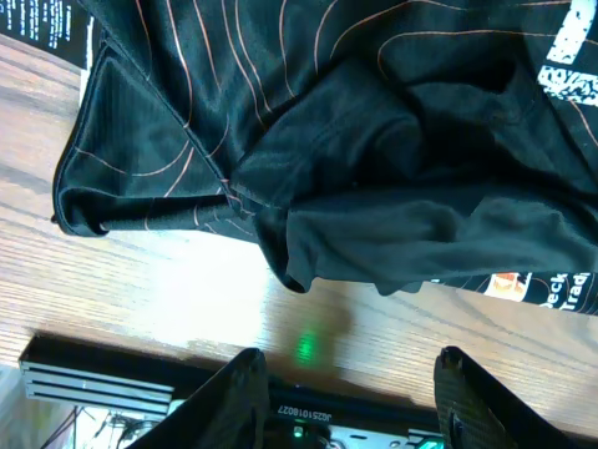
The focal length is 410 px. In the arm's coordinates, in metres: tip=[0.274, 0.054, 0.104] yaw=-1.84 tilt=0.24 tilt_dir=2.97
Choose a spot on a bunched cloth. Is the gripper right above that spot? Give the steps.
Bunched cloth: at (424, 187)
Spot straight below the gripper: (344, 155)
Error right in the picture ~ 0.034 m
Error up in the picture ~ -0.013 m
Picture right, in the arm's axes = (cos(yaw), sin(yaw)) = (cos(-1.84), sin(-1.84)) = (-0.266, -0.964)
Picture up, in the arm's axes = (-sin(yaw), cos(yaw)) = (0.964, -0.266)
Move = error right * picture right + error up * picture up = 0.034 * (-0.266, -0.964) + (-0.013) * (0.964, -0.266) = (-0.022, -0.029) m
Goal = tip + move = (0.274, 0.054) + (-0.022, -0.029) = (0.252, 0.025) m
Length of the move = sqrt((-0.022)**2 + (-0.029)**2) = 0.036 m
Lined up (within 0.02 m)? 0.036 >= 0.02, so no
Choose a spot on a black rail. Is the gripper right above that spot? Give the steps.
Black rail: at (137, 373)
Spot straight below the gripper: (344, 155)
Error right in the picture ~ -0.157 m
Error up in the picture ~ -0.192 m
Picture right, in the arm's axes = (cos(yaw), sin(yaw)) = (cos(-1.84), sin(-1.84)) = (-0.266, -0.964)
Picture up, in the arm's axes = (-sin(yaw), cos(yaw)) = (0.964, -0.266)
Move = error right * picture right + error up * picture up = -0.157 * (-0.266, -0.964) + (-0.192) * (0.964, -0.266) = (-0.143, 0.202) m
Goal = tip + move = (0.274, 0.054) + (-0.143, 0.202) = (0.131, 0.256) m
Length of the move = sqrt((-0.143)**2 + 0.202**2) = 0.247 m
Lined up (within 0.02 m)? 0.247 >= 0.02, so no
